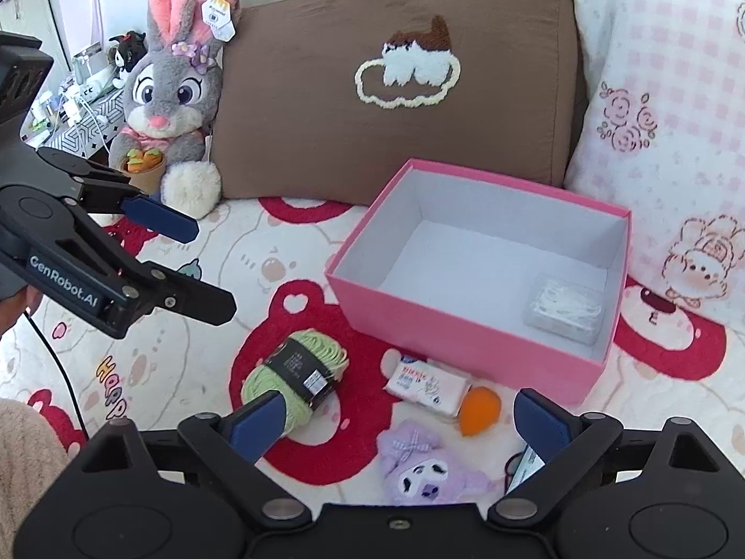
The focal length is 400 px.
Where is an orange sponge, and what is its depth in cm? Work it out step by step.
Pixel: (480, 408)
Opposite edges: (471, 436), (488, 387)
Span in the image = √((488 - 471)² + (436 - 387)²) = 52 px
Physical span ≈ 5.2 cm
Distance from the camera = focal length × physical span / span in the image = 400 × 5.2 / 52 = 40.0 cm
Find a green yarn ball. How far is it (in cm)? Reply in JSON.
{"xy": [297, 374], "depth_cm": 38.4}
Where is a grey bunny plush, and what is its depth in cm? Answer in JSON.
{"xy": [170, 98], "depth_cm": 53.0}
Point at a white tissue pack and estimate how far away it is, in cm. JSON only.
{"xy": [427, 382], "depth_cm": 41.0}
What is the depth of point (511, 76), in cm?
36.7
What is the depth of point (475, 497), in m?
0.343
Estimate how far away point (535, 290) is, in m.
0.466
